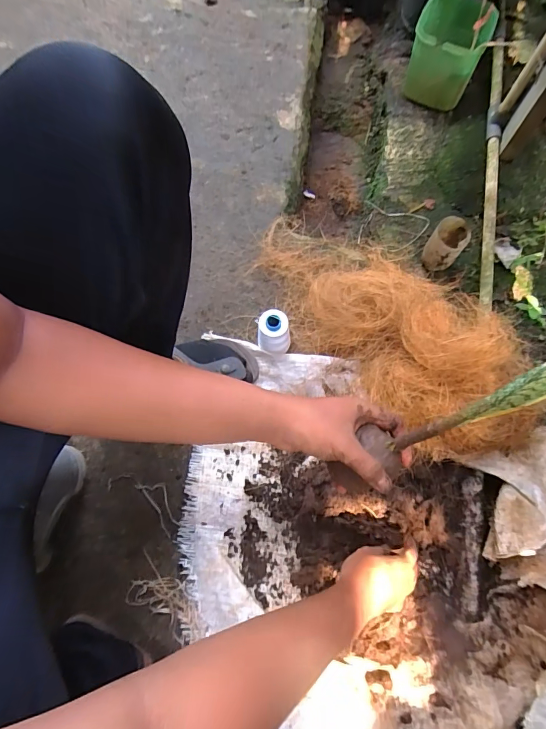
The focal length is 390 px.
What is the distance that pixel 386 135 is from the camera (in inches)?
34.21

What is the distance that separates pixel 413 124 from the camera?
863 millimetres

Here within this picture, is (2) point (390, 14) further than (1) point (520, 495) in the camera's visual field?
Yes

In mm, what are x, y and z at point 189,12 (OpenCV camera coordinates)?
(-202, -861, 976)

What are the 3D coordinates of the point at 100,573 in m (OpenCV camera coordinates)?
(-0.267, 0.327, 0.625)

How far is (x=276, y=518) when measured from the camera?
646 millimetres

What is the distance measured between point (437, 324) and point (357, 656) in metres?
0.53

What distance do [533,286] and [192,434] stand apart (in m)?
0.75

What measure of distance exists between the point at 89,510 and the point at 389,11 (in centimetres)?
135.1

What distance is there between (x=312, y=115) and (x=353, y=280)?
2.030 feet

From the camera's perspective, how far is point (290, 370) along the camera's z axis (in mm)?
693

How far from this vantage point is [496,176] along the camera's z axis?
2.449ft

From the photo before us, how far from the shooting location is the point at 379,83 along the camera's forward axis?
943mm

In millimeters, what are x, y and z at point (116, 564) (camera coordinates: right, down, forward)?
(-247, 319, 636)

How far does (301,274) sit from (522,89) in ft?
1.73

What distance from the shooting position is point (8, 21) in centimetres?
101.4

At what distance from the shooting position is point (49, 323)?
0.34 metres

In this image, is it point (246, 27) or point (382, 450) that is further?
point (246, 27)

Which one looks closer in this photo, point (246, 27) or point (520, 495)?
point (520, 495)

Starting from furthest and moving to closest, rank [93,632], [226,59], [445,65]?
1. [226,59]
2. [445,65]
3. [93,632]

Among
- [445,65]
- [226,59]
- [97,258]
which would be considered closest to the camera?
[97,258]

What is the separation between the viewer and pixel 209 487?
2.152ft

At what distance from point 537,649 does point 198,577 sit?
1.750 ft
